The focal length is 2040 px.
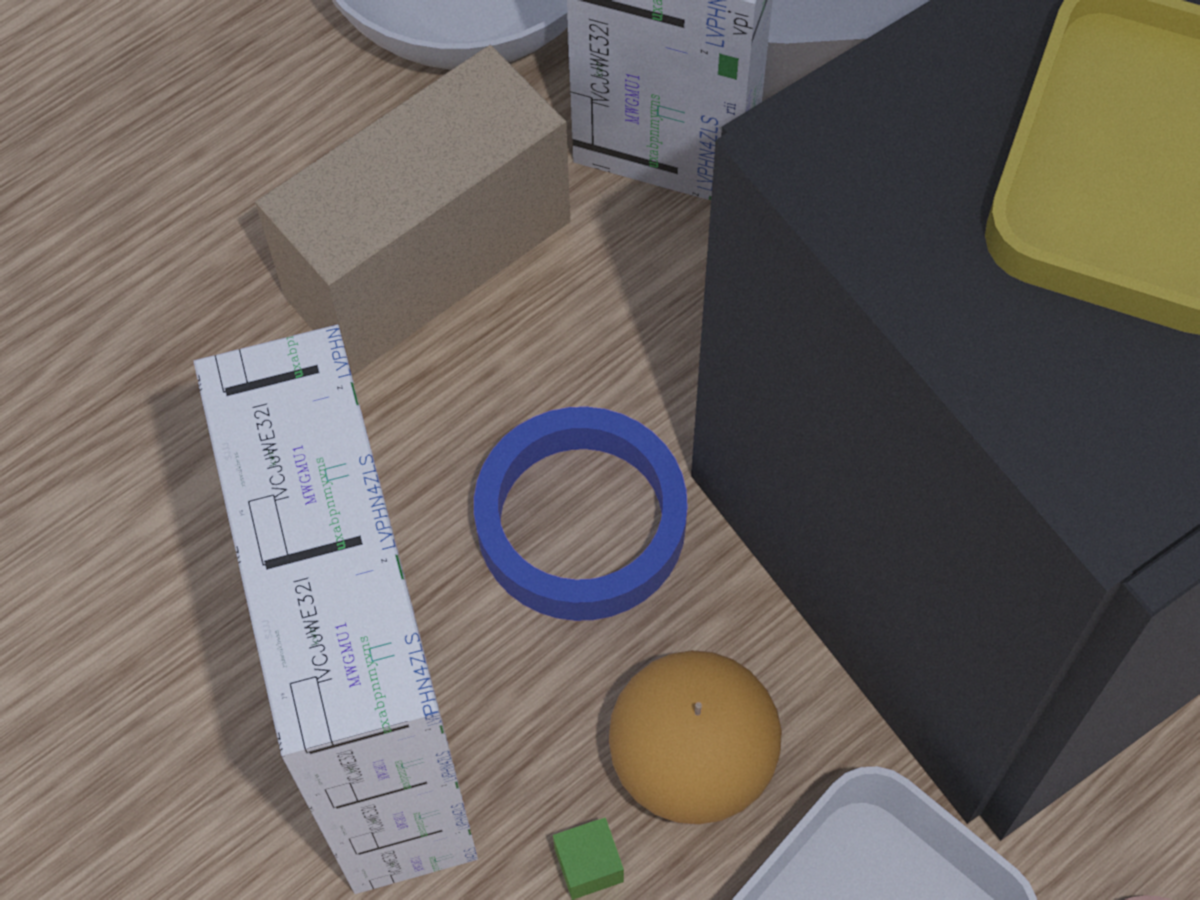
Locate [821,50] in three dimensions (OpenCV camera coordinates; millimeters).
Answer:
(108, -195, 992)

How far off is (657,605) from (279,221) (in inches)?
9.68

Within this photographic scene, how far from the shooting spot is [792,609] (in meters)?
0.937

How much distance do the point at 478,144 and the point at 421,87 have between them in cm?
13.7

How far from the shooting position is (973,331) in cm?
67.6

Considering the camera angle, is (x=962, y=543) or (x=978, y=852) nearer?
(x=962, y=543)

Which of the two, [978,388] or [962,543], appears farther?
[962,543]

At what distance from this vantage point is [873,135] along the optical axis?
0.709m

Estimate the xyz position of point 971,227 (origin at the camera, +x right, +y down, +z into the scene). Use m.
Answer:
(0.126, -0.076, 0.693)

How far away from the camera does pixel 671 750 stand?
843mm

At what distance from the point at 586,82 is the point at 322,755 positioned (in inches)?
15.69

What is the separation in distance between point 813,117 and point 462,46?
1.078 ft

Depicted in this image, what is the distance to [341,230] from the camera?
36.24 inches

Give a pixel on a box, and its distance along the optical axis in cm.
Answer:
(333, 609), 71.5 cm

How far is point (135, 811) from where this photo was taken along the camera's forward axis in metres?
0.900

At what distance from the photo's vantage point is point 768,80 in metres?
1.013

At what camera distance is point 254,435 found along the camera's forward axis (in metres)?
0.744

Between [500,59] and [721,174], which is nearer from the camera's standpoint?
[721,174]
